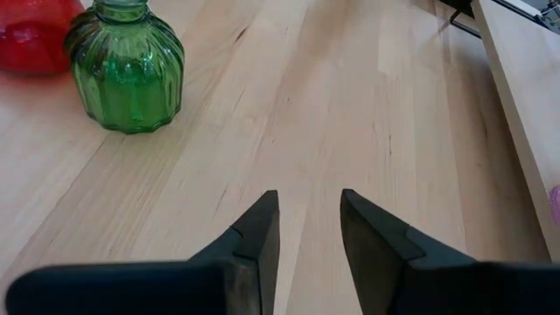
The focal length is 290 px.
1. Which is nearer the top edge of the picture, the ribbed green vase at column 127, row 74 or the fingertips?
The ribbed green vase at column 127, row 74 is closer to the top edge than the fingertips.
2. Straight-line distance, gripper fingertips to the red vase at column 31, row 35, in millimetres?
Approximately 191 millimetres.
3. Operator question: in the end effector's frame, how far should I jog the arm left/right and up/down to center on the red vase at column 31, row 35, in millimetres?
Go 158 millimetres left and 65 millimetres up.
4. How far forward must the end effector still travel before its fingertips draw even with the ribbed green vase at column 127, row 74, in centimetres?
Close to 6.6 centimetres.
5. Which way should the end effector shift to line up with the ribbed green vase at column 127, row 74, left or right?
It's left for the ribbed green vase at column 127, row 74.
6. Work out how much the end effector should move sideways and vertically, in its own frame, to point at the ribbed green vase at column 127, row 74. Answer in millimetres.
Shift 94 millimetres left and 44 millimetres up.
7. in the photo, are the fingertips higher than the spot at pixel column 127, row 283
Yes.
